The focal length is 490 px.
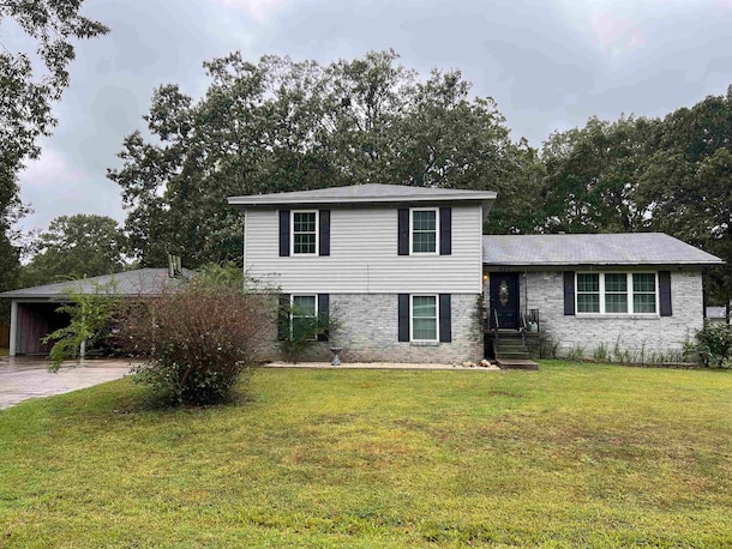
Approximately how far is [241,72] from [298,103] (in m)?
3.66

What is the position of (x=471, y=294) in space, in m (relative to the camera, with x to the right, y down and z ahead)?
(2.99, 0.57, 13.93)

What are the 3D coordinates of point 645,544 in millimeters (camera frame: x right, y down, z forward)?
(1838, 1783, 3193)

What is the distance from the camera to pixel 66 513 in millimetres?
3668

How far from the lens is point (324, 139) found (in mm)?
25483

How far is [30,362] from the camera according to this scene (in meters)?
15.5

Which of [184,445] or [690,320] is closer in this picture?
[184,445]

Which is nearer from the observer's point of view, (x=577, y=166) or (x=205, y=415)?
(x=205, y=415)

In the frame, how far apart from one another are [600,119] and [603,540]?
101 feet

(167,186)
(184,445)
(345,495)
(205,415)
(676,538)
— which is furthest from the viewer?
(167,186)

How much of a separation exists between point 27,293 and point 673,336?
20917mm

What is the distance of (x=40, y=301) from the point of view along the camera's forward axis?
1721cm

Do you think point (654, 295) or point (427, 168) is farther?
point (427, 168)

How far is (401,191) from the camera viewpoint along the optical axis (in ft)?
48.0

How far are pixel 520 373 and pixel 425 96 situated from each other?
1833 centimetres

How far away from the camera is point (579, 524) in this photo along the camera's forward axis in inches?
136

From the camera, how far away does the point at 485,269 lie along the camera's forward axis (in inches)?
594

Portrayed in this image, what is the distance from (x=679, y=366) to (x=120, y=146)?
2523 centimetres

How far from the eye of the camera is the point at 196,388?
7.63 m

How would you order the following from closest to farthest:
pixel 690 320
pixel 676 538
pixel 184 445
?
1. pixel 676 538
2. pixel 184 445
3. pixel 690 320

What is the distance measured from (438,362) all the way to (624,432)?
7.97 meters

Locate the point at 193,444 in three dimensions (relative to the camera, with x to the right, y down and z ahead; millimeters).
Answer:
(-1976, 1948, 5621)

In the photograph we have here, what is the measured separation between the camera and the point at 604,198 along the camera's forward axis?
1051 inches
